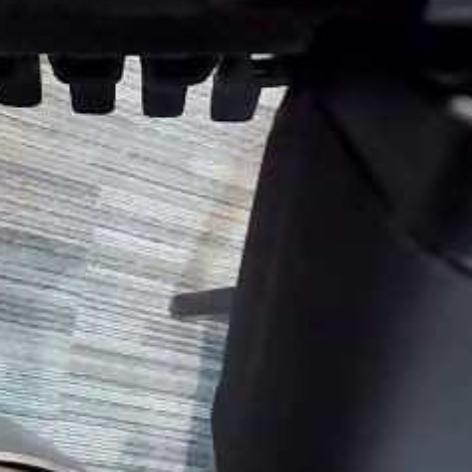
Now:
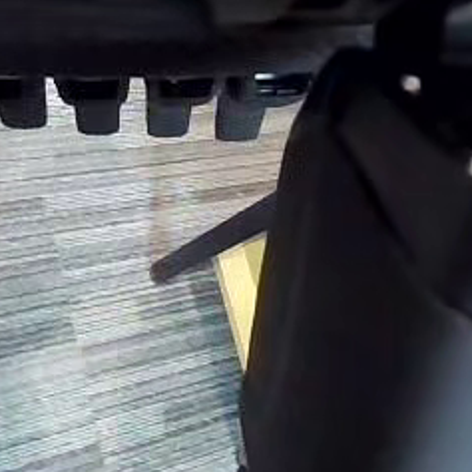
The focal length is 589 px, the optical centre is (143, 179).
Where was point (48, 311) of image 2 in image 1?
[58, 296]
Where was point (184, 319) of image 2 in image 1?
[184, 362]
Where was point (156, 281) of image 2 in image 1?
[172, 313]
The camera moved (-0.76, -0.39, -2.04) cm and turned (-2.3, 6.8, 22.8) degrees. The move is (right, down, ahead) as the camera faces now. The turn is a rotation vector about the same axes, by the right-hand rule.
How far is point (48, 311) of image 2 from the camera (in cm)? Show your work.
In image 1: (58, 296)
Lens distortion: small
Corrected for the turn = (58, 296) rotated by (2.3, -6.8, -22.8) degrees = (36, 312)
Parallax in x = 36 - 48 = -12 px
Pixels from centre = 36 - 143 = -107 px
Depth = (focal length * move right - pixels from centre * move ahead) / parallax = (589 * (-0.76) - (-107) * (-2.04)) / (-12) = (-447.64 - 218.28) / (-12) = -665.92 / (-12) = 55.5 cm
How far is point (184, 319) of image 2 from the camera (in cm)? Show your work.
In image 1: (184, 362)
Lens distortion: small
Corrected for the turn = (184, 362) rotated by (2.3, -6.8, -22.8) degrees = (178, 320)
Parallax in x = 178 - 184 = -6 px, too small to triangulate
Depth by eye ~ 60.1 cm
